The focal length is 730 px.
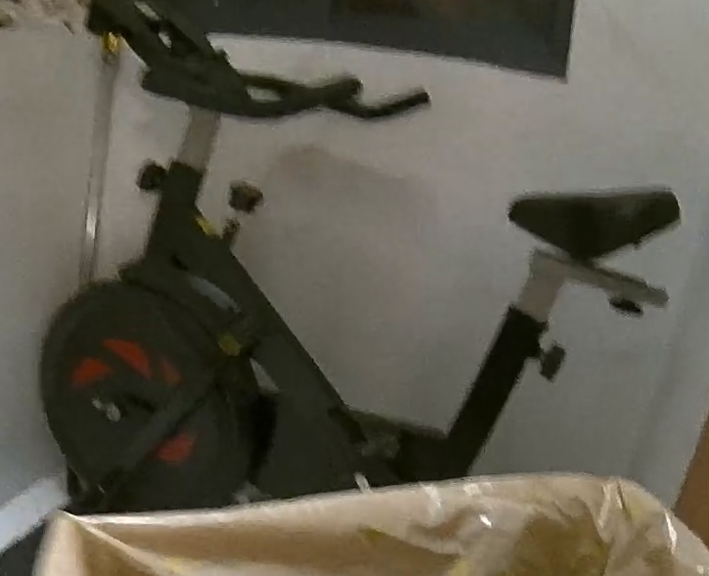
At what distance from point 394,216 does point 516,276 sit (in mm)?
247

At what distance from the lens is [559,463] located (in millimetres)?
1273

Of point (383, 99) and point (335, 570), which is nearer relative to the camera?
point (335, 570)

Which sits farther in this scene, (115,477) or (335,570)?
(115,477)

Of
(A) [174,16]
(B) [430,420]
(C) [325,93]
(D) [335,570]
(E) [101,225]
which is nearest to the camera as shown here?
(D) [335,570]

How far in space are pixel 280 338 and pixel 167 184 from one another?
0.32 m

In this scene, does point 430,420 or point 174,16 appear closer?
point 174,16

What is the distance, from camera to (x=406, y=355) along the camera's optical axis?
1.38 meters

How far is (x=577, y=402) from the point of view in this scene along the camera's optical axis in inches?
49.19

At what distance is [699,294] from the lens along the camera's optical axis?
3.703 feet

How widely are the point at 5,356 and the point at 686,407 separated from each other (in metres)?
1.28

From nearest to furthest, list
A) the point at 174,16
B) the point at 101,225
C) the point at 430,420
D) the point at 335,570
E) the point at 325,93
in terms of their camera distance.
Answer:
the point at 335,570, the point at 325,93, the point at 174,16, the point at 430,420, the point at 101,225

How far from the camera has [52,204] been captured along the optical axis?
1.42 meters

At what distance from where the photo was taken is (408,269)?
53.15 inches

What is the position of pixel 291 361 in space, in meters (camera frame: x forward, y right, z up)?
(1.174, -0.101, -0.118)

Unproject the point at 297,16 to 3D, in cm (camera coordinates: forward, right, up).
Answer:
(149.3, -10.1, 58.9)

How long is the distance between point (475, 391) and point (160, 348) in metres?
0.54

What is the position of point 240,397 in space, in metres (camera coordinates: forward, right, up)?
(1.203, -0.191, -0.182)

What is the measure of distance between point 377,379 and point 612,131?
64.5cm

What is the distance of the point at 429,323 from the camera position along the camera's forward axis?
1348 millimetres

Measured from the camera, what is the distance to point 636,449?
1.21 meters

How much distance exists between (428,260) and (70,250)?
75.0 centimetres

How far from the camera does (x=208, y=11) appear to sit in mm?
1559
